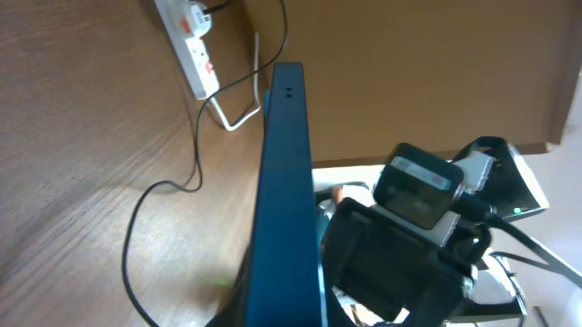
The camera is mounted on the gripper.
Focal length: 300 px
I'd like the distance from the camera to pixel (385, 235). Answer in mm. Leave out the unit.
198

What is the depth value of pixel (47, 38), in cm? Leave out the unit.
29.0

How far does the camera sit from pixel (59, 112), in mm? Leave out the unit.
292

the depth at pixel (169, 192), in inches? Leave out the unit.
17.1

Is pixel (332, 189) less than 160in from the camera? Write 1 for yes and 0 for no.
1

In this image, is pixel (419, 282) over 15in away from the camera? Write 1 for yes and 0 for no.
0

